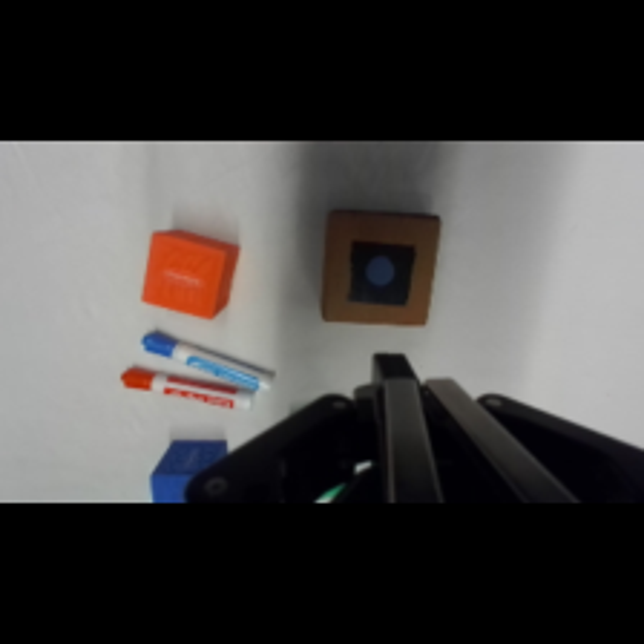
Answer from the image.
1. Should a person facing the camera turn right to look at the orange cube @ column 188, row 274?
yes
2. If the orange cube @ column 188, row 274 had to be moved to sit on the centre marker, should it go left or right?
right
